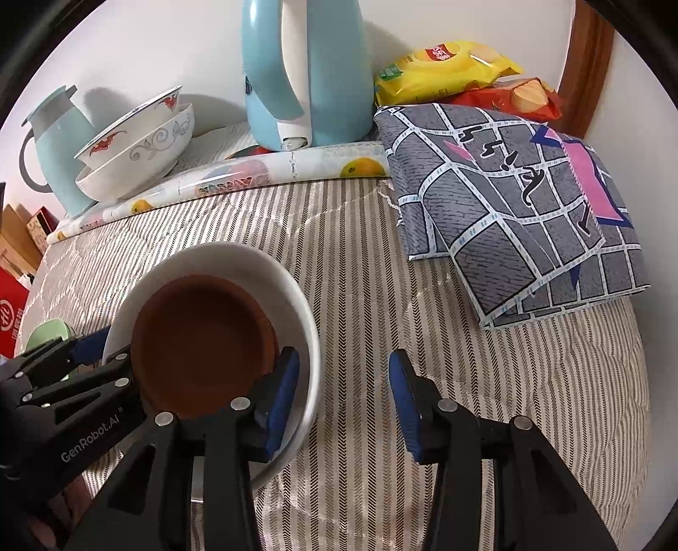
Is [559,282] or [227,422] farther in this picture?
[559,282]

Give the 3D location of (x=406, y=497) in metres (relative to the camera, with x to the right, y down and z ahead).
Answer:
(0.034, 0.115, 0.107)

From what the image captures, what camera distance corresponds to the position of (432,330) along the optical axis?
154 mm

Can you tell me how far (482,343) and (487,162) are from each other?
0.436 feet

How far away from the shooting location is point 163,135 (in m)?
0.199

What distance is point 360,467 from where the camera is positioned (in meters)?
0.118

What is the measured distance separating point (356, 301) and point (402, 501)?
0.128 m

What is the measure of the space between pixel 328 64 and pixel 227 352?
23.5 cm

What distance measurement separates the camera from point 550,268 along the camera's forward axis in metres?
0.116

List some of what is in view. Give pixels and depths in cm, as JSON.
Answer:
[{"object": "white bowl", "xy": [292, 288], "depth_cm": 10.3}]

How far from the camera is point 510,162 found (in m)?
0.159

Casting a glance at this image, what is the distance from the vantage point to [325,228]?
0.198m

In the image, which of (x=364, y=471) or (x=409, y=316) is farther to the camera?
(x=409, y=316)

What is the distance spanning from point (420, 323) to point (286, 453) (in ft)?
0.371

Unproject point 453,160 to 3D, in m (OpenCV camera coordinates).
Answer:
(0.068, -0.080, 0.138)

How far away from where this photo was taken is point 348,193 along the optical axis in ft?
0.709

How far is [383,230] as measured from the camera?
0.195 meters

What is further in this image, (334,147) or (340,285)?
(334,147)
